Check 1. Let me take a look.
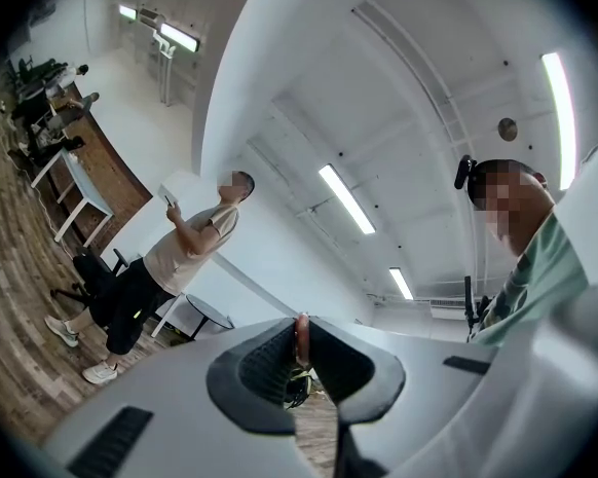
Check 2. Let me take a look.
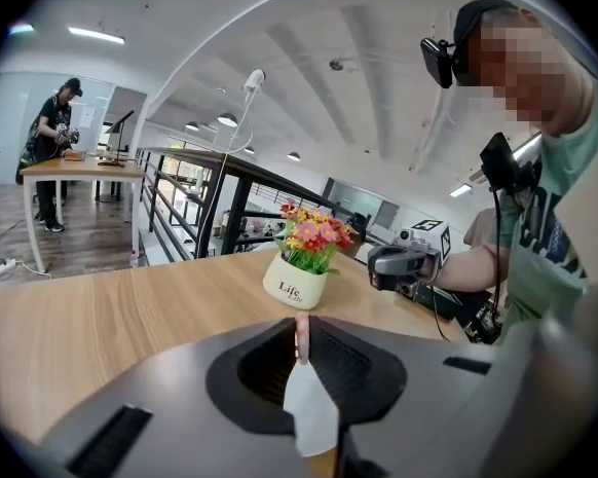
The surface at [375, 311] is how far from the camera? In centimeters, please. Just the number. 40
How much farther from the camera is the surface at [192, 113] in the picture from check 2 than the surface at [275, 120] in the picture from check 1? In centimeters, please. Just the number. 274
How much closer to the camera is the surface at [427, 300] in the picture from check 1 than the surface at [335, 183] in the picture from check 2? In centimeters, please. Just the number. 468
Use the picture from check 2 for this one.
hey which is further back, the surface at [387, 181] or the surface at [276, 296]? surface at [387, 181]
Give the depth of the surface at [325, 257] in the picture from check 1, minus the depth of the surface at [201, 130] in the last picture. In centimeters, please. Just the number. -160
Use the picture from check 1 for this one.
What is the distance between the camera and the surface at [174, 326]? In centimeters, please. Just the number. 188
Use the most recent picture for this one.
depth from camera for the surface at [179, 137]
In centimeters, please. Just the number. 511
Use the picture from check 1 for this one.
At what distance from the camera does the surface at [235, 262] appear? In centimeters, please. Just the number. 261
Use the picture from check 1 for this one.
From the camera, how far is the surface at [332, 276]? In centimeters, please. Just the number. 377
